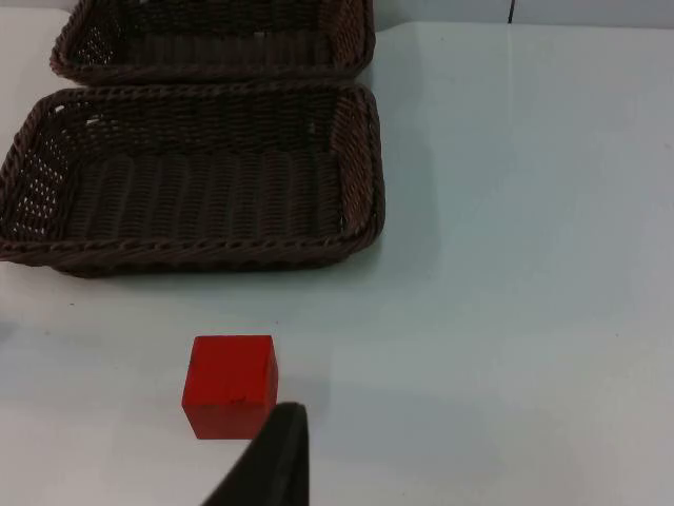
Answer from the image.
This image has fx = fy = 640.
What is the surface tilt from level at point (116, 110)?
74°
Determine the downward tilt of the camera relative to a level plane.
49°
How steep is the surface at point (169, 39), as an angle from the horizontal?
4°
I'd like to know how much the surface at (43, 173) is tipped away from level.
71°
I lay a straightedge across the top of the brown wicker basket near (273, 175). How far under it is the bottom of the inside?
50mm
